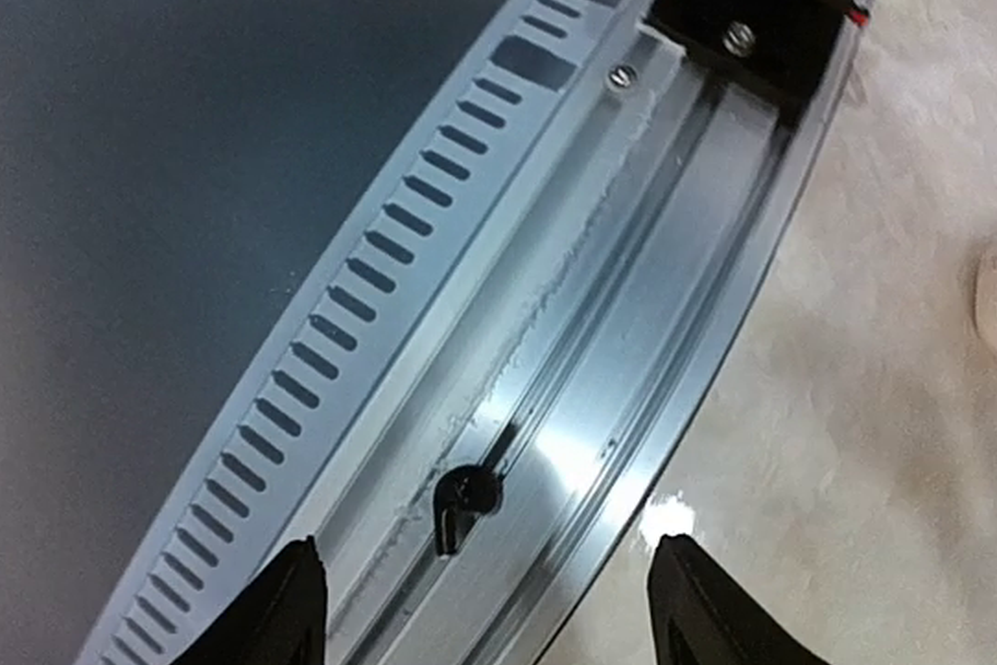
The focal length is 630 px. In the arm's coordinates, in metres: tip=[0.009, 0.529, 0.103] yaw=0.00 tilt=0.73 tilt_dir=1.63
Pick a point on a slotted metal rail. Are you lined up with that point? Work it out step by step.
Slotted metal rail: pixel (496, 269)
Where the gripper would land, going straight down: (504, 509)
Error right in the image ≈ 0.000 m
Error up in the image ≈ 0.075 m
Image right, in the arm's axes = (cos(yaw), sin(yaw)) = (cos(0.00), sin(0.00)) = (1.000, 0.000)
Image up, in the arm's axes = (-sin(yaw), cos(yaw)) = (0.000, 1.000)
Move = error right * image right + error up * image up = 0.000 * (1.000, 0.000) + 0.075 * (0.000, 1.000) = (0.000, 0.075) m
New position = tip + move = (0.009, 0.529) + (0.000, 0.075) = (0.009, 0.604) m
Distance to move = sqrt(0.000^2 + 0.075^2) = 0.075 m
Lined up (within 0.02 m)? 0.075 >= 0.02, so no
